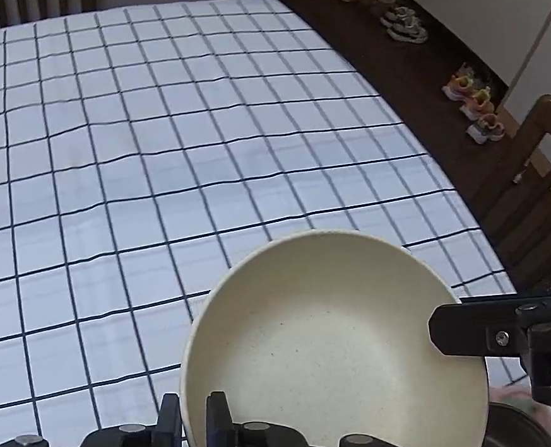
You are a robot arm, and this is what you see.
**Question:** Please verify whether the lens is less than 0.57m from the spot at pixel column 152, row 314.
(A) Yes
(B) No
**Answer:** (A) Yes

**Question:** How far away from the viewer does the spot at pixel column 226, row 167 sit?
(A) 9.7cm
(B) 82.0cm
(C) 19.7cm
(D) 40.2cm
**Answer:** (D) 40.2cm

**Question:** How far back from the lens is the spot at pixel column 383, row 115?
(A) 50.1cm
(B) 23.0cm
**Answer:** (A) 50.1cm

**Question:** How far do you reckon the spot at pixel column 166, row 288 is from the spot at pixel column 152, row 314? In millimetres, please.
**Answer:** 23mm

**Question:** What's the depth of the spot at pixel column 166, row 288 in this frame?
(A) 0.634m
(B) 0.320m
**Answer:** (B) 0.320m

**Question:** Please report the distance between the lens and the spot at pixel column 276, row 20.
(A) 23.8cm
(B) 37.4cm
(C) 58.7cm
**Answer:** (C) 58.7cm

